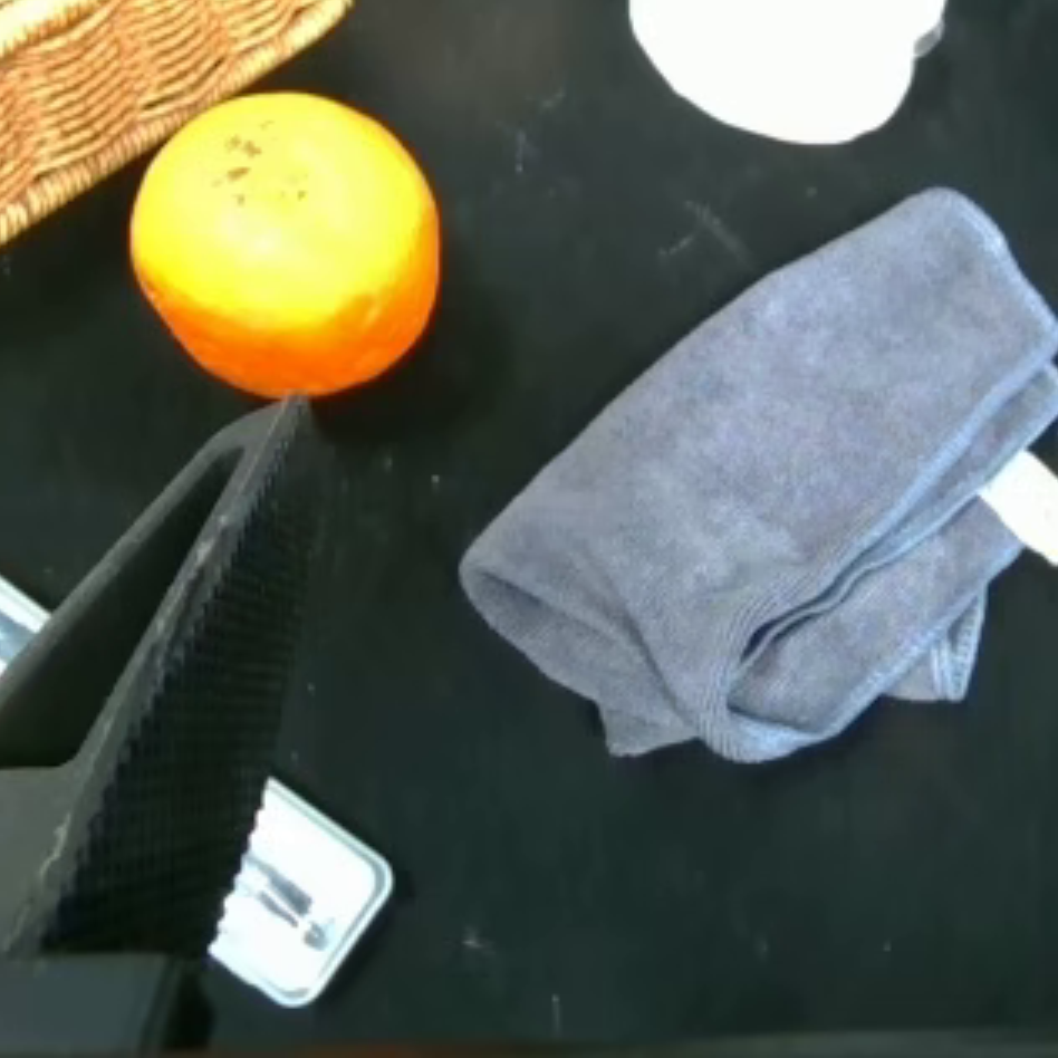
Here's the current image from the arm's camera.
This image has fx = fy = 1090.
Width-wise, the towel near column 791, row 490 comes in at twelve centimetres.
